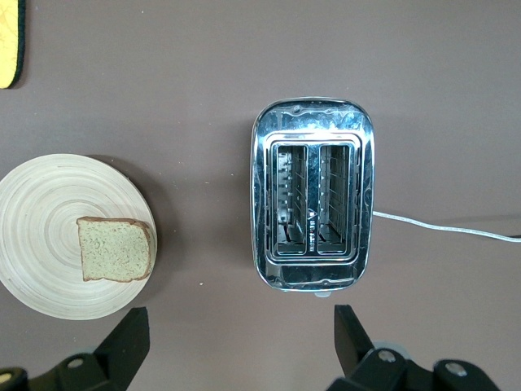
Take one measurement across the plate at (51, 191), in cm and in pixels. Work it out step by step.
Real size ~ 30.7 cm
Opposite edges: (78, 155), (78, 319)
Size in pixels = 319 - 155 = 164 px
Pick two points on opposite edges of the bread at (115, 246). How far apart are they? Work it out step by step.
Real size ~ 11.2 cm
Opposite edges: (114, 280), (116, 218)
Size in pixels = sqrt((116 - 114)**2 + (280 - 218)**2) = 62 px
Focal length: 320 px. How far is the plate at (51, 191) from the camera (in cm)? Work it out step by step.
Depth = focal length * real size / size in pixels = 320 * 30.7 / 164 = 59.9 cm
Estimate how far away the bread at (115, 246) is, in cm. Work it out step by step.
Depth = focal length * real size / size in pixels = 320 * 11.2 / 62 = 57.8 cm
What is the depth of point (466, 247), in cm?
59.4
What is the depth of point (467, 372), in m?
0.092
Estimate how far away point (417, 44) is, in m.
0.537
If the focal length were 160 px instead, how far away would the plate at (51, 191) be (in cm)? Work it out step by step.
Depth = focal length * real size / size in pixels = 160 * 30.7 / 164 = 30.0 cm
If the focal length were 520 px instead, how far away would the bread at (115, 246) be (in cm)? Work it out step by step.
Depth = focal length * real size / size in pixels = 520 * 11.2 / 62 = 93.9 cm
